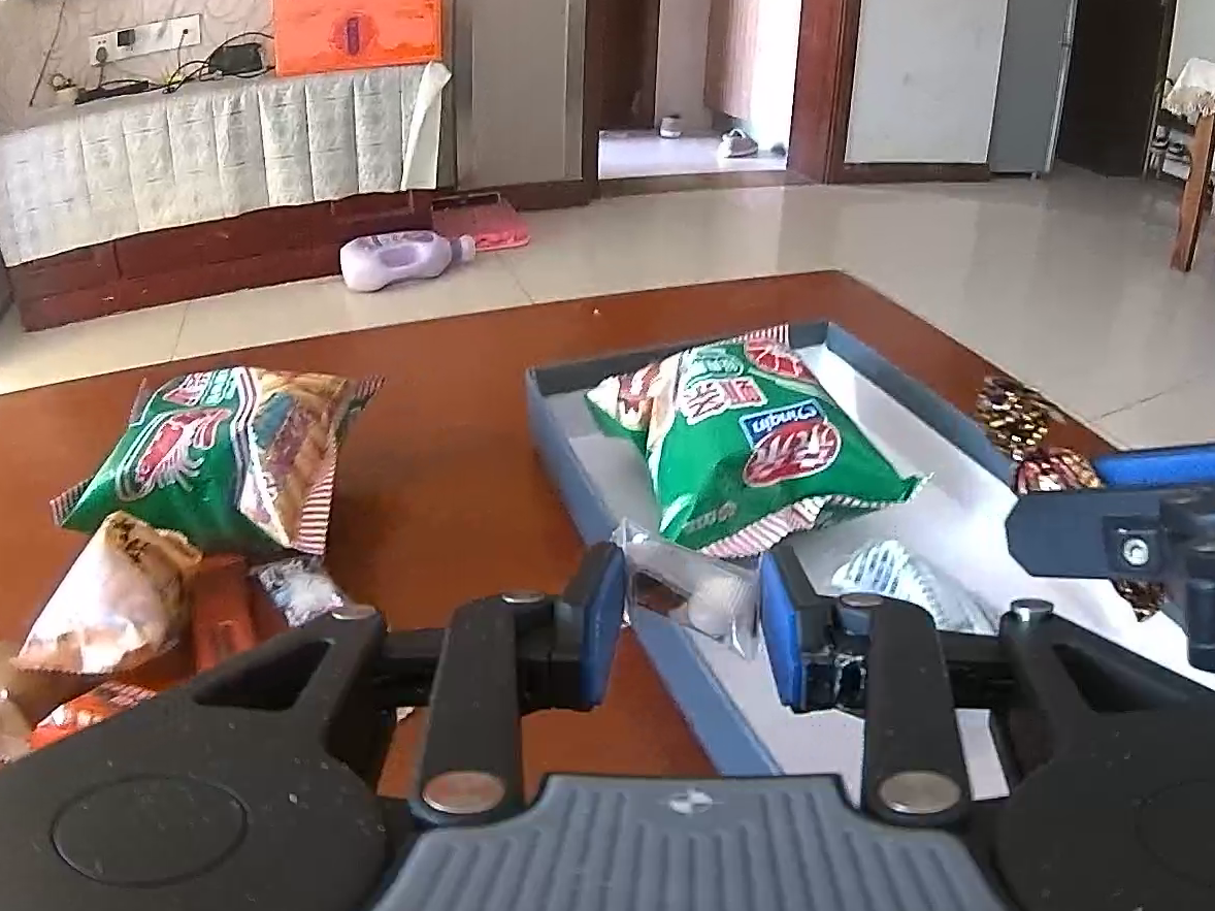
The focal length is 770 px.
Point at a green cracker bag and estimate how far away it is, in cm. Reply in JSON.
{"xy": [755, 459], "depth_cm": 27.8}
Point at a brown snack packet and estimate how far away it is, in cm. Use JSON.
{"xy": [119, 604], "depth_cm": 19.8}
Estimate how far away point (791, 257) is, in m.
2.06
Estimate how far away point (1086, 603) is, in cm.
27.0
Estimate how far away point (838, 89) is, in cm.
268.3
